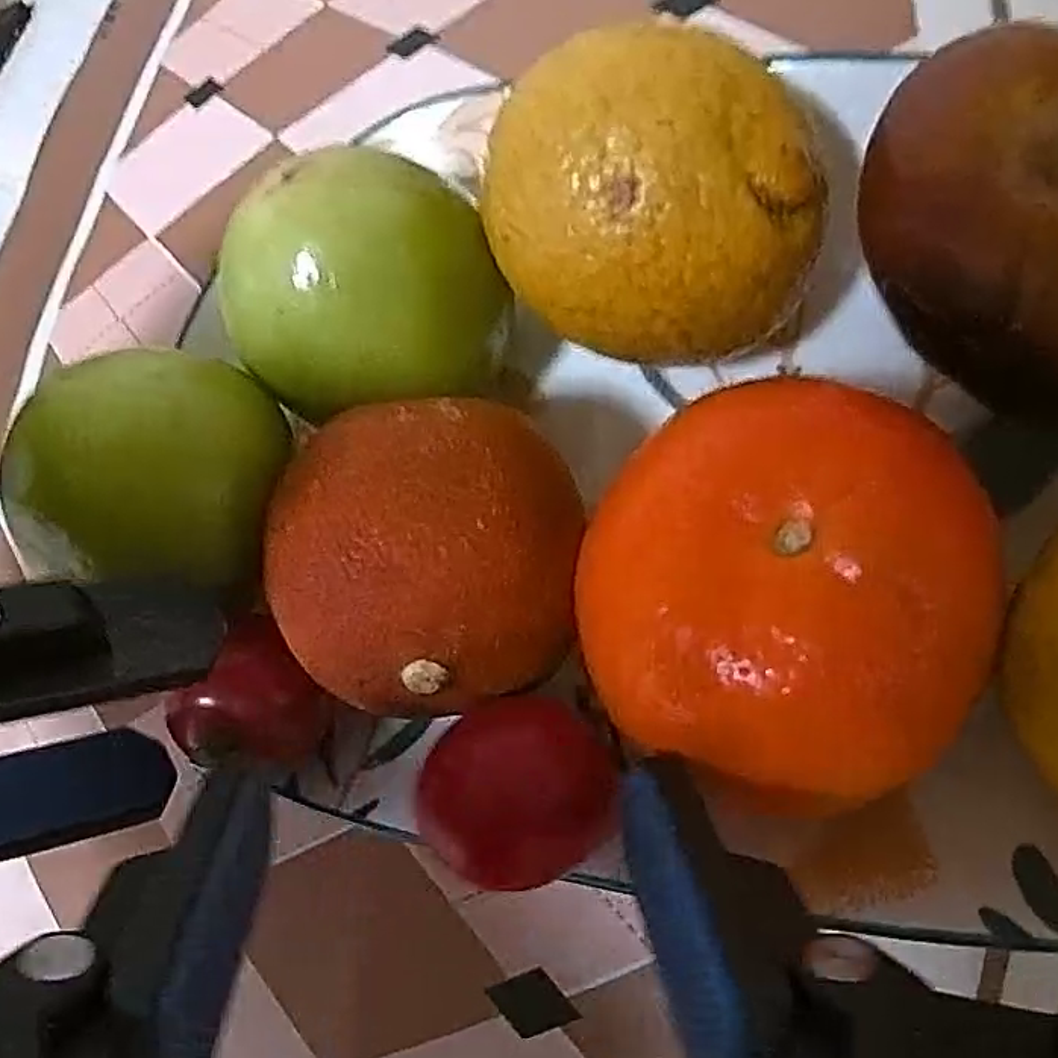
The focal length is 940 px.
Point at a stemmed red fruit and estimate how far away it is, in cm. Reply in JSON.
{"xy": [522, 784], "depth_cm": 12.9}
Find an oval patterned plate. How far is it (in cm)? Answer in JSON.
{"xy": [967, 852], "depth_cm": 12.2}
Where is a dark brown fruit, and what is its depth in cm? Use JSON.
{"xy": [1043, 209], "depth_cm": 10.1}
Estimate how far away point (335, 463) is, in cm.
14.1
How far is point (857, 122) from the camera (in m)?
0.16
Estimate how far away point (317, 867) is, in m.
0.19
